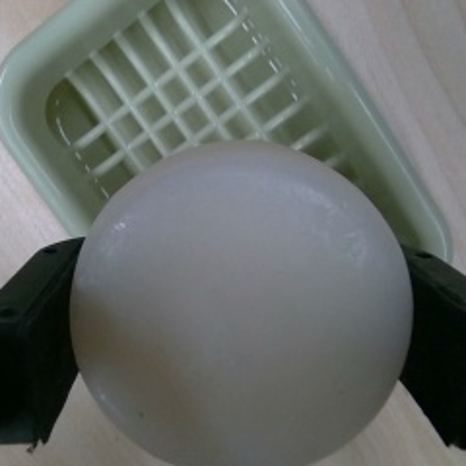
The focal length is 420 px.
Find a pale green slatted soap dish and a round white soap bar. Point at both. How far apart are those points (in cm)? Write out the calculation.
Pale green slatted soap dish: at (144, 78), depth ≈ 13.0 cm
Round white soap bar: at (241, 294), depth ≈ 7.2 cm
Difference in the image plane ≈ 6.2 cm
Depth difference = 13.0 − 7.2 = 5.8 cm
Straight-line distance = √(difference in the image plane² + depth difference²) = √(6.2² + 5.8²) = 8.5 cm
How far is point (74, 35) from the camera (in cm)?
10.6
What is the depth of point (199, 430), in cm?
7.6
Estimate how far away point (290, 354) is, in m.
0.07
